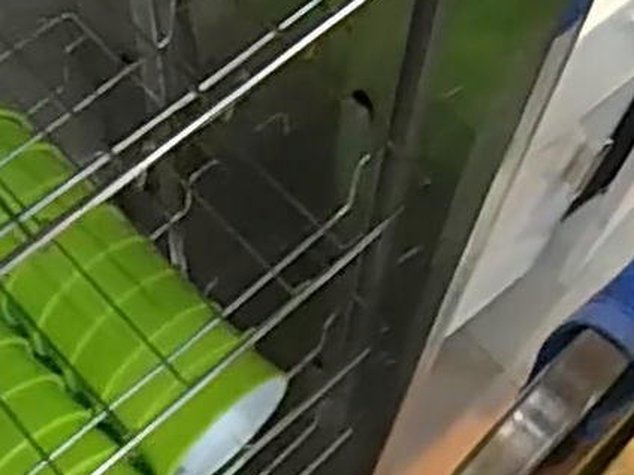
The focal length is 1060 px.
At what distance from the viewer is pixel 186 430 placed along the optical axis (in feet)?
2.248

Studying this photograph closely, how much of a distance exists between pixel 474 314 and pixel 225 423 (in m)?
0.575

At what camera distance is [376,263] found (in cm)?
75.2

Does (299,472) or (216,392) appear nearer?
(216,392)

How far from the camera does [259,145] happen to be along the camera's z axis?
2.761 ft

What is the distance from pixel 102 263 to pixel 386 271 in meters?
0.197

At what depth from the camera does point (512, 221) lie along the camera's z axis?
1118mm

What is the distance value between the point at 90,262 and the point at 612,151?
0.516m

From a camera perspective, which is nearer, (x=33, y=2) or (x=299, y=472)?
(x=33, y=2)

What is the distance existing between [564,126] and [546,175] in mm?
93

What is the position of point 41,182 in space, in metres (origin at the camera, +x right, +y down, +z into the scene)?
(-0.186, -0.037, 0.713)

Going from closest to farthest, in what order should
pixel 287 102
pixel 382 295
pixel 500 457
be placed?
pixel 500 457, pixel 382 295, pixel 287 102

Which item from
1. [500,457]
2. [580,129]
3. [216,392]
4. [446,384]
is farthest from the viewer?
[446,384]

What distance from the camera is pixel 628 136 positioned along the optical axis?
969 mm

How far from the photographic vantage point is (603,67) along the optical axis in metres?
0.876

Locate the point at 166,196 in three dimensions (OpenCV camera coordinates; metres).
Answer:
(-0.117, -0.032, 0.822)

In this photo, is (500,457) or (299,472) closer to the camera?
(500,457)

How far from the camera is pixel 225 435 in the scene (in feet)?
2.501

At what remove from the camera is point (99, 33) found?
2.853 ft

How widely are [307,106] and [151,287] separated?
0.758 ft

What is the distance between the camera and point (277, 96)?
83.7 centimetres

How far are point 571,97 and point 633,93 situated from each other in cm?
5.7

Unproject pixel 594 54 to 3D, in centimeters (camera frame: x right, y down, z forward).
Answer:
(22.8, -15.1, 87.2)
